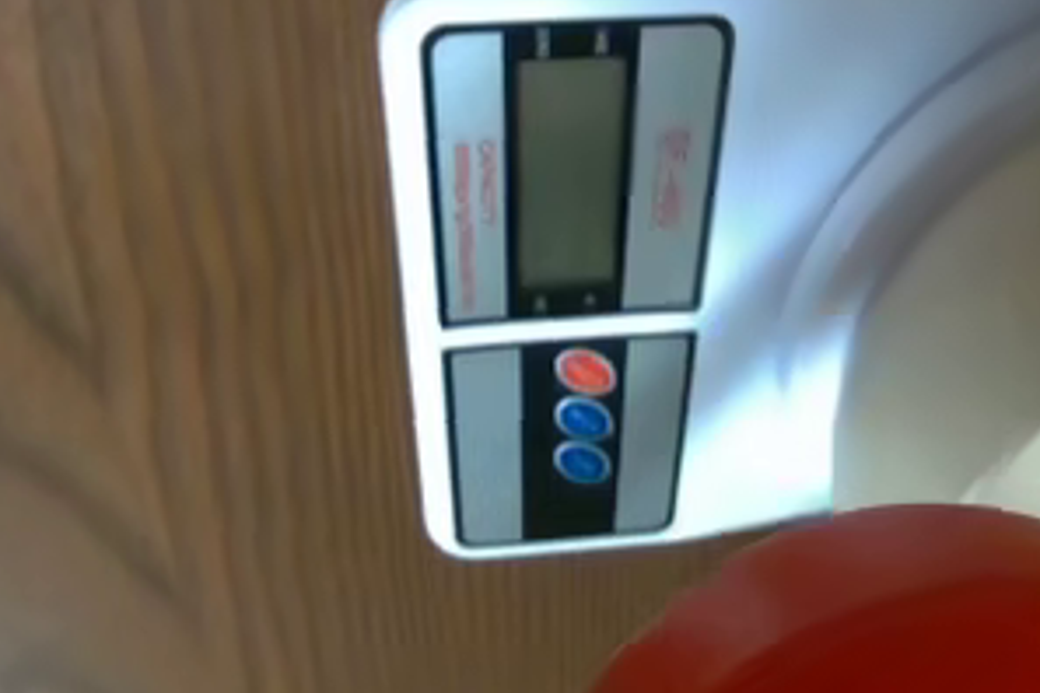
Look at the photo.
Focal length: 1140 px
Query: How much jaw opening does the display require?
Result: Close to 2.1 centimeters.
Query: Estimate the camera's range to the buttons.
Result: That's 26.3 centimeters.
